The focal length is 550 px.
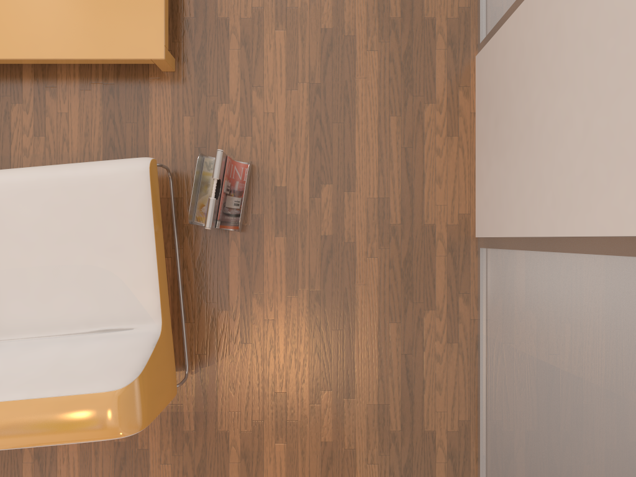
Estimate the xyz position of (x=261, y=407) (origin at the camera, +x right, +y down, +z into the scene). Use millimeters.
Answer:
(-220, 653, 2132)

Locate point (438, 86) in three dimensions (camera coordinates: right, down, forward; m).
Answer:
(0.47, -0.59, 2.13)

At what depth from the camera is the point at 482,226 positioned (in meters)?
2.05

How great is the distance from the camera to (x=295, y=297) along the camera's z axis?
213 cm

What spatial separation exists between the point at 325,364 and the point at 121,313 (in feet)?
2.60

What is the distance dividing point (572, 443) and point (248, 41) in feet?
5.69

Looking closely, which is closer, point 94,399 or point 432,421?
point 94,399

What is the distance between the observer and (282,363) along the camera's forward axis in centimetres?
213

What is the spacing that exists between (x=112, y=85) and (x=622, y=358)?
1.93m

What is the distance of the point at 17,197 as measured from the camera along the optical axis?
5.83ft

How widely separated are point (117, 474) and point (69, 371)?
2.55 ft

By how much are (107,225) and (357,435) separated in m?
1.21

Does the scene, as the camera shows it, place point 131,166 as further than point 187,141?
No

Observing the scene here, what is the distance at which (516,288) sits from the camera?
1.75 m

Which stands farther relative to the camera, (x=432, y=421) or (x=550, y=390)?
(x=432, y=421)

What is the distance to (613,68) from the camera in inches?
44.7

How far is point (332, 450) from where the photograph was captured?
83.9 inches

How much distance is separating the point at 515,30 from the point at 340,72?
2.23ft

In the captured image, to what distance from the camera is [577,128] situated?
1.30 m

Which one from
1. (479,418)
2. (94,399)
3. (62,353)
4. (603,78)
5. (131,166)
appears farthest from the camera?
(479,418)

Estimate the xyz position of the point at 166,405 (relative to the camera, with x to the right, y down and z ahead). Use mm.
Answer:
(-480, 527, 1742)

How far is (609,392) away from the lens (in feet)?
3.90

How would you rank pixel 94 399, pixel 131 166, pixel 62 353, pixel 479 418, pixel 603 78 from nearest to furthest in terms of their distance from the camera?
pixel 603 78
pixel 94 399
pixel 62 353
pixel 131 166
pixel 479 418
